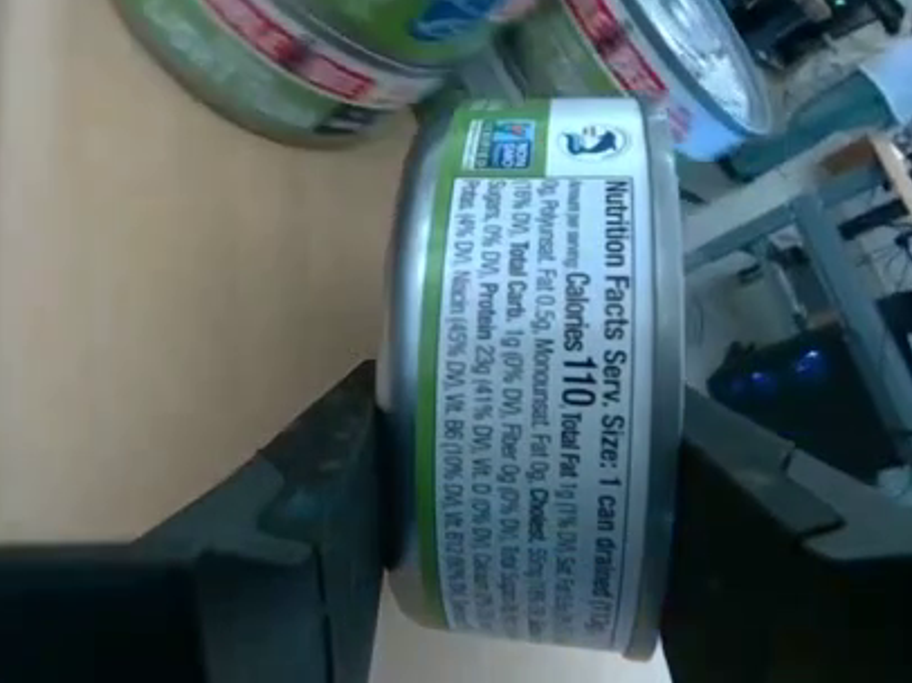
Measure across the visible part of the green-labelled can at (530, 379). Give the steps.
Physical size: about 3.3 cm
Endpoints: (380, 379), (681, 379)
Size in the image = 681 - 380 = 301 px
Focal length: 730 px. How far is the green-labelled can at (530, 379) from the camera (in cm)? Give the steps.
Depth = focal length * physical size / size in the image = 730 * 3.3 / 301 = 8.0 cm
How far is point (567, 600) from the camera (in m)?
0.085
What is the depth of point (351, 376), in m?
0.098
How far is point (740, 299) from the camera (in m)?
2.980
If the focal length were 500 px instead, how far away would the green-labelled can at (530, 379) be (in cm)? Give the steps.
Depth = focal length * physical size / size in the image = 500 * 3.3 / 301 = 5.5 cm
